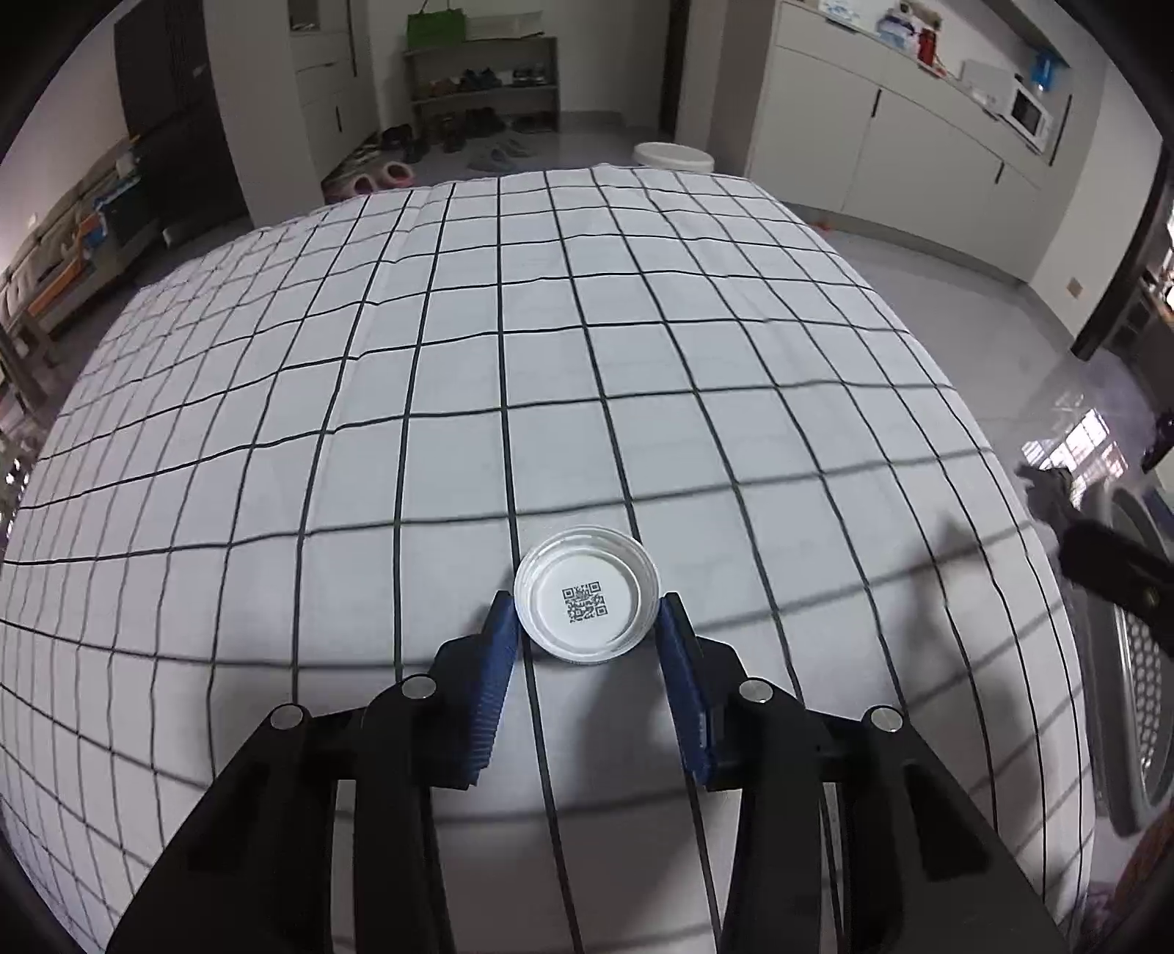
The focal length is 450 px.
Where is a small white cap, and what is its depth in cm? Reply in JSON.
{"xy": [588, 584], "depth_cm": 12.6}
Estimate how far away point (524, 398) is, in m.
0.172
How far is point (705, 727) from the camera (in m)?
0.070
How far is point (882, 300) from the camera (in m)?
0.237
